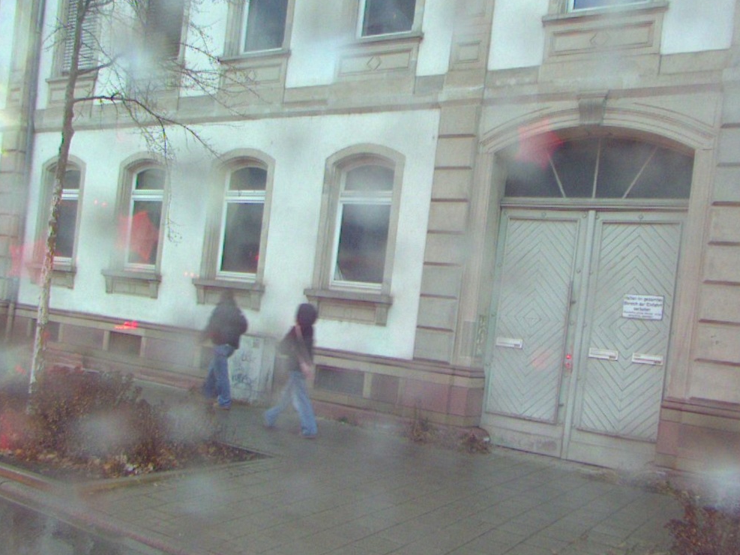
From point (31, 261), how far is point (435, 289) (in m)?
9.41

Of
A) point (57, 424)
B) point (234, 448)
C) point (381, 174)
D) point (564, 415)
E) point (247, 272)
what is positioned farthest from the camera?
point (247, 272)

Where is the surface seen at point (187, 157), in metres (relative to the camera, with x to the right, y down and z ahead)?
(-3.18, -1.99, 13.13)

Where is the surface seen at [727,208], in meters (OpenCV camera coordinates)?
(3.97, -0.73, 8.22)

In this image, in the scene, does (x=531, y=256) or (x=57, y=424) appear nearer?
(x=57, y=424)

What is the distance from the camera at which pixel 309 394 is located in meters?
8.97

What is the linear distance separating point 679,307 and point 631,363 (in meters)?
0.87

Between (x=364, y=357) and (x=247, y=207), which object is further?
(x=247, y=207)

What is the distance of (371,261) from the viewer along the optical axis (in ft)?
35.5

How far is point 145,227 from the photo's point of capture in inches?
563

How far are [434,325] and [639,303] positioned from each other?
2626 millimetres

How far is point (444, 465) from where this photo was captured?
8054 mm

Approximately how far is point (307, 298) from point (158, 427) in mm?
4139

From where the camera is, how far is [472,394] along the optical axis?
981 cm

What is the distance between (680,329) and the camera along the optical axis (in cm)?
841

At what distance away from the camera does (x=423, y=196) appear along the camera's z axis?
10.5 meters

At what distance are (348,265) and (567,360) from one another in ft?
11.5

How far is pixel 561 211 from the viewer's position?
389 inches

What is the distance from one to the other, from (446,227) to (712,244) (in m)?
3.36

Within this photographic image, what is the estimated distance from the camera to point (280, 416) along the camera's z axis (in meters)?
9.30

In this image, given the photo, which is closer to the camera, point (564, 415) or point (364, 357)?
point (564, 415)

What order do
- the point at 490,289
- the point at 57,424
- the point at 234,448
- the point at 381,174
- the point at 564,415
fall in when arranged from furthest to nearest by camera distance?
the point at 381,174 > the point at 490,289 > the point at 564,415 > the point at 234,448 > the point at 57,424

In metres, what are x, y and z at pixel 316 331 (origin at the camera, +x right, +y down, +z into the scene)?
(-0.66, 0.65, 9.15)
